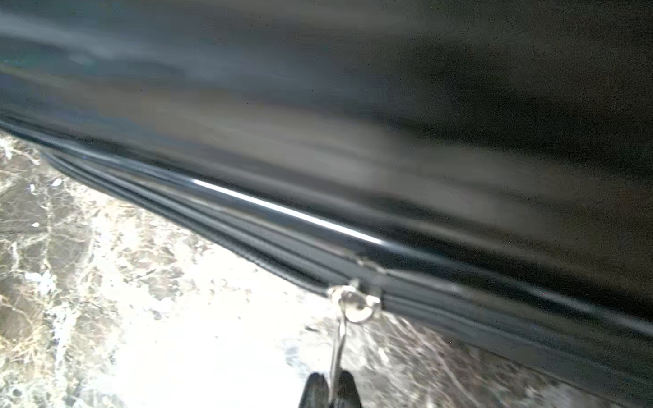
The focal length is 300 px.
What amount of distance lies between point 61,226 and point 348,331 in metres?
0.24

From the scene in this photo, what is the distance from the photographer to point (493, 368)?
15.6 cm

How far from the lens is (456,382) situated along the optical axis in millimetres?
157

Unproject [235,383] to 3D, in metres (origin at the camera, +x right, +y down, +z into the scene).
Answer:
(-0.053, 0.097, 0.175)

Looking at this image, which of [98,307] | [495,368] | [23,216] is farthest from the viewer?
[23,216]

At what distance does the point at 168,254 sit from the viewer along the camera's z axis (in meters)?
0.21

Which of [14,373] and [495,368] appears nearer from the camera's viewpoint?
[495,368]

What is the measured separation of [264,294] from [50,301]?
0.16m

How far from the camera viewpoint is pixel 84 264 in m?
0.22

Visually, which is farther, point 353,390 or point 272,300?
point 272,300

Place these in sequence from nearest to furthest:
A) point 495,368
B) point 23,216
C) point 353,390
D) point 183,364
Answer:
point 353,390 → point 495,368 → point 183,364 → point 23,216

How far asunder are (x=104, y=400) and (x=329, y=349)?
14.4cm

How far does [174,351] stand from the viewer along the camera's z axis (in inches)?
7.39

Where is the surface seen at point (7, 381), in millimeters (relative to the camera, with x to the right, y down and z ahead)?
(-215, 112, 202)

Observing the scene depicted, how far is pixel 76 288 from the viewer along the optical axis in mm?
217

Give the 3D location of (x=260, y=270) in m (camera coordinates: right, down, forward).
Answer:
(-0.043, 0.040, 0.197)

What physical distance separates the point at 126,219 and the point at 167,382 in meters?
0.12

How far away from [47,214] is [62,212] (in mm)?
15

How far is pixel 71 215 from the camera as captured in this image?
24.1cm

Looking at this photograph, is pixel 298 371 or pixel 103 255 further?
pixel 103 255

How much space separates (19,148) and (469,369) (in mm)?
402

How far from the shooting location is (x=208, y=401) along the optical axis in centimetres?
17.4

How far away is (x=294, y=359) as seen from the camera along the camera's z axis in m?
0.17
